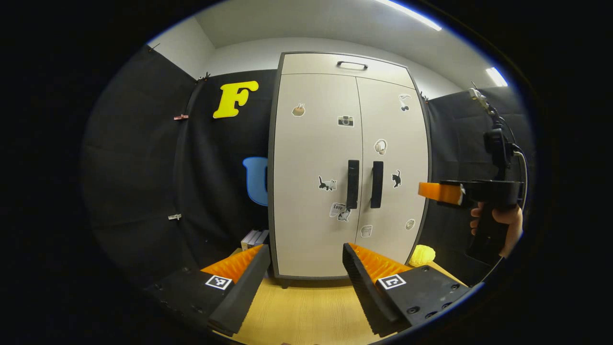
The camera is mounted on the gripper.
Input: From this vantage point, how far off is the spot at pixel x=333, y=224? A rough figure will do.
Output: The spot at pixel x=333, y=224 has a depth from the camera of 43 centimetres.
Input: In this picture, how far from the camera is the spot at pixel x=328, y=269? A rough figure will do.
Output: Relative to the camera, the spot at pixel x=328, y=269 sits at a depth of 45 centimetres.
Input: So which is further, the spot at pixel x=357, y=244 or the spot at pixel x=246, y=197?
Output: Between the spot at pixel x=357, y=244 and the spot at pixel x=246, y=197, the greater distance from the camera belongs to the spot at pixel x=246, y=197.
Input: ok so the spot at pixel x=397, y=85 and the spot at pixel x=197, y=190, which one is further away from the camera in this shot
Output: Between the spot at pixel x=197, y=190 and the spot at pixel x=397, y=85, the one that lies farther from the camera is the spot at pixel x=197, y=190.
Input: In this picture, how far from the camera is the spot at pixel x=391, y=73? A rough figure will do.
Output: From the viewpoint of this photo, the spot at pixel x=391, y=73 is 40 centimetres away.
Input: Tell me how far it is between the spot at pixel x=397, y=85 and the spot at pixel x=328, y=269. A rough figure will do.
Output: The vector from the spot at pixel x=397, y=85 to the spot at pixel x=328, y=269 has a length of 80 centimetres.
